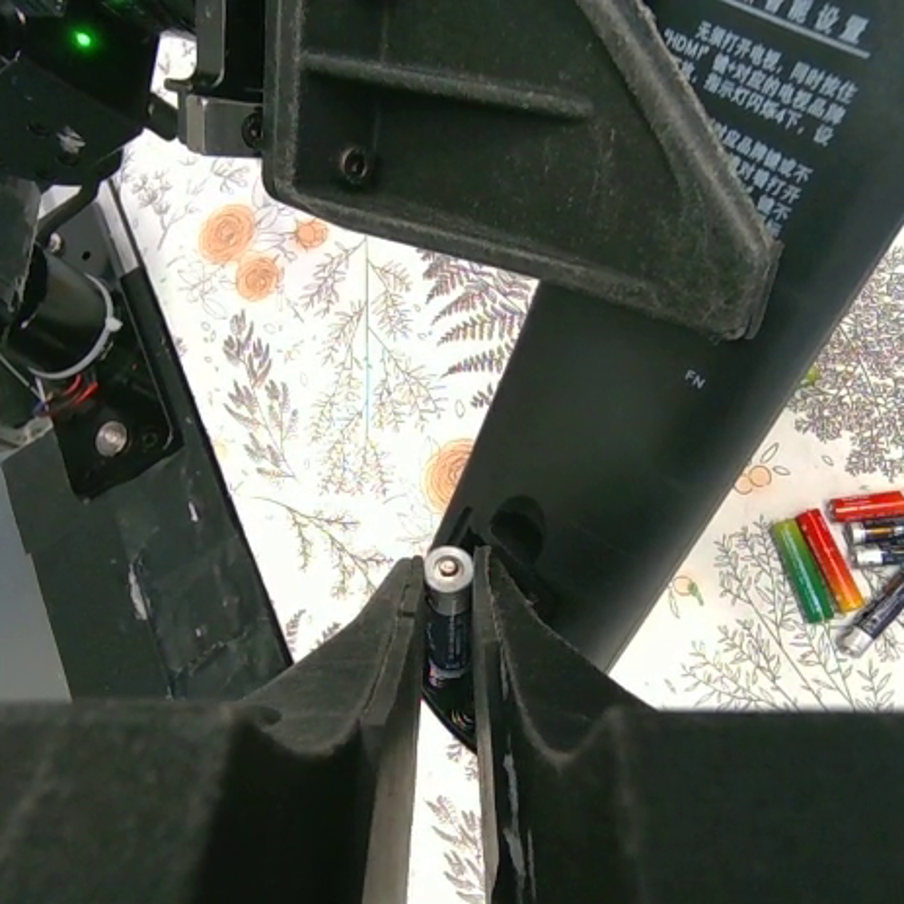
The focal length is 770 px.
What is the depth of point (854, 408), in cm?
32.9
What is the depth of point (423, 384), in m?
0.388
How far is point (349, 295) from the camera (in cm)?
41.5
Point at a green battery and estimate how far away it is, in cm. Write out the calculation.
Location: (795, 556)
Edges: (782, 521), (822, 620)
Size in pixels = sqrt((822 - 782)**2 + (620 - 521)**2) = 107 px
True size ~ 4.2 cm
Depth = focal length * true size / size in pixels = 770 * 4.2 / 107 = 30.2 cm
